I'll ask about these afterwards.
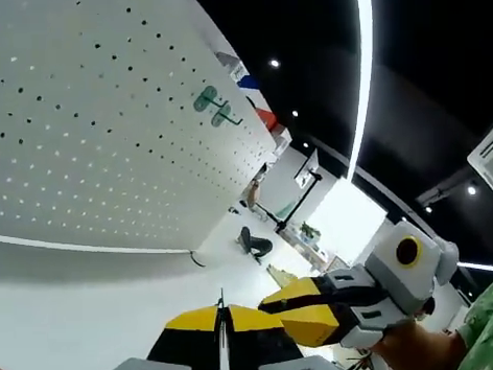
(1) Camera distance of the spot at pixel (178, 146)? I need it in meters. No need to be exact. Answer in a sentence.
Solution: In camera coordinates, the spot at pixel (178, 146) has a depth of 0.33 m.
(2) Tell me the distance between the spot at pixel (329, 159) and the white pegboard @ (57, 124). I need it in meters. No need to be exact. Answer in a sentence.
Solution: The distance of the spot at pixel (329, 159) from the white pegboard @ (57, 124) is about 6.01 m.
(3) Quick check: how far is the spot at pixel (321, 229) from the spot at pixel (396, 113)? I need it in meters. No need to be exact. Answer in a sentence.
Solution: The distance from the spot at pixel (321, 229) to the spot at pixel (396, 113) is 3.52 m.
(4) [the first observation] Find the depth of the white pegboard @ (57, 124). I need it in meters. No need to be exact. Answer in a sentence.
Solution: Looking through the camera, the white pegboard @ (57, 124) is about 0.17 m away.
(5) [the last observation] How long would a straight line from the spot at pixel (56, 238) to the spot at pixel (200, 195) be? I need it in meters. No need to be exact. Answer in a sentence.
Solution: The direct distance between the spot at pixel (56, 238) and the spot at pixel (200, 195) works out to 0.30 m.
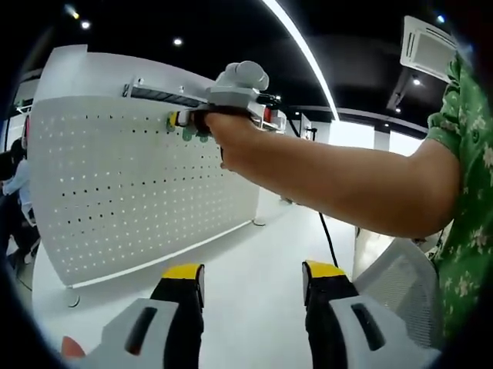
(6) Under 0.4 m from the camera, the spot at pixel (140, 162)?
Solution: yes
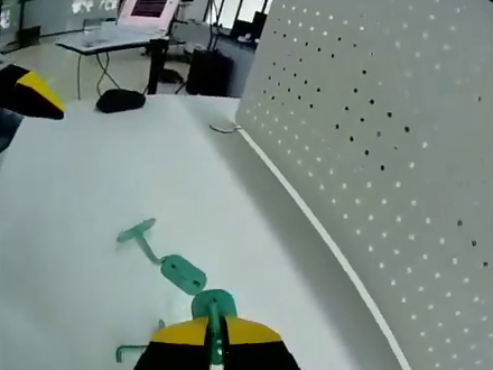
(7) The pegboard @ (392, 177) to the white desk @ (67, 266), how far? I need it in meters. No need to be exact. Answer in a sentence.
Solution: Taking depth into account, the pegboard @ (392, 177) and the white desk @ (67, 266) are 0.34 m apart.
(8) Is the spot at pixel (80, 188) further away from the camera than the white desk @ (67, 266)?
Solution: yes
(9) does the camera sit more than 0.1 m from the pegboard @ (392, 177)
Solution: yes
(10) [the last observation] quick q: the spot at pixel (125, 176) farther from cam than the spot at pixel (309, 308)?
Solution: yes
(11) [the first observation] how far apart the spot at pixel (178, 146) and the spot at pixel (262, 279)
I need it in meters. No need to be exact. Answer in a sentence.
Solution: A string stretched from the spot at pixel (178, 146) to the spot at pixel (262, 279) would measure 0.62 m.
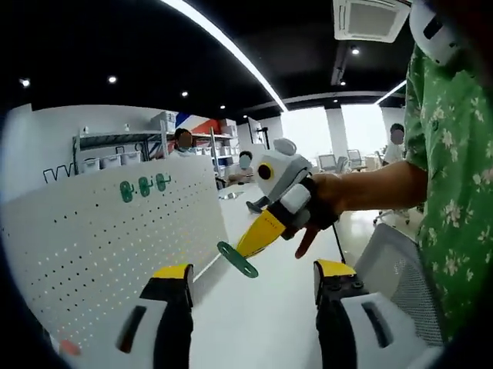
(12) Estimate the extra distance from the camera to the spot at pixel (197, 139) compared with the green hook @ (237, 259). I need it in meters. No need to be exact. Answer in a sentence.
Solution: With the green hook @ (237, 259) set to zero depth, the spot at pixel (197, 139) sits at 3.61 m.
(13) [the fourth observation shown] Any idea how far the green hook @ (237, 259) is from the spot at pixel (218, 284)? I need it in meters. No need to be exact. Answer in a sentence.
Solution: The 3D distance between the green hook @ (237, 259) and the spot at pixel (218, 284) comes to 0.37 m.
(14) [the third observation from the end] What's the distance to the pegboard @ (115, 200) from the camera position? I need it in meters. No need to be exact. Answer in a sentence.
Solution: By my estimate, the pegboard @ (115, 200) is 0.23 m from the camera.
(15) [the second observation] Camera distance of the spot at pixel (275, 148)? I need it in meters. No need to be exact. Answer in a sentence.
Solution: Looking through the camera, the spot at pixel (275, 148) is about 0.16 m away.
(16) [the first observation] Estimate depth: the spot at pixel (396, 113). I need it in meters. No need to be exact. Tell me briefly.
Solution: The depth of the spot at pixel (396, 113) is 2.54 m.
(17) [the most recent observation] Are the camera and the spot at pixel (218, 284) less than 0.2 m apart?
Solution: no
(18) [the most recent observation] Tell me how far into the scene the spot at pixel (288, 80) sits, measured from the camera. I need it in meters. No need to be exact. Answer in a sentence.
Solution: Relative to the camera, the spot at pixel (288, 80) sits at a depth of 3.52 m.
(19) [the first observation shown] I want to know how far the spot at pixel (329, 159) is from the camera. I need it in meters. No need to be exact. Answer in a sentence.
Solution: The spot at pixel (329, 159) is at a depth of 5.62 m.
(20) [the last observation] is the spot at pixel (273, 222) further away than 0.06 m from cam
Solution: yes
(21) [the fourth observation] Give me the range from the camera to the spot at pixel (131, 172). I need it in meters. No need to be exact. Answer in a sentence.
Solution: The camera depth at the spot at pixel (131, 172) is 0.29 m.
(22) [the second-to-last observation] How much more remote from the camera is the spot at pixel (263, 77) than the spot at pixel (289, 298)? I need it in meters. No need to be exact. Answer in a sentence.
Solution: The camera's distance to the spot at pixel (263, 77) is greater than its distance to the spot at pixel (289, 298) by 0.15 m.
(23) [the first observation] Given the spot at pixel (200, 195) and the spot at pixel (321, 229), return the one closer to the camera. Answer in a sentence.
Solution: Measured from the camera, the closer of the spot at pixel (200, 195) and the spot at pixel (321, 229) is the spot at pixel (200, 195).
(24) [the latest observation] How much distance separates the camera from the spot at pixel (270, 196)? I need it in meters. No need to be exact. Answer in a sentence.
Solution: The estimated depth of the spot at pixel (270, 196) from the camera is 0.25 m.
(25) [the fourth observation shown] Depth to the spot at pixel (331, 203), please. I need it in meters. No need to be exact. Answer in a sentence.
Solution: The spot at pixel (331, 203) appears at a camera distance of 0.22 m.
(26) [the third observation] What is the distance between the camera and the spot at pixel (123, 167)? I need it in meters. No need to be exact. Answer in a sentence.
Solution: The spot at pixel (123, 167) has a depth from the camera of 0.29 m.
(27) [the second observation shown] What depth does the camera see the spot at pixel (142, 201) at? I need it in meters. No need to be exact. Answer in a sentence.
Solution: The distance from the camera to the spot at pixel (142, 201) is 0.28 m.
